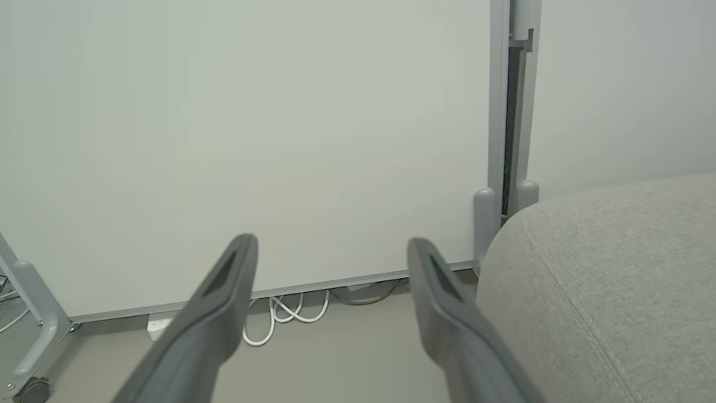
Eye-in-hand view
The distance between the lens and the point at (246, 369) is 28 inches.
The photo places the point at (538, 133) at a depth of 26 inches.
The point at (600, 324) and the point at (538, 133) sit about 18 inches from each other.
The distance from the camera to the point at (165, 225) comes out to 28 inches.
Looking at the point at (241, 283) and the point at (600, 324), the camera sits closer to the point at (241, 283).
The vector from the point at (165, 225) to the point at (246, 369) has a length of 12 inches.
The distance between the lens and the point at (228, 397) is 25 inches.
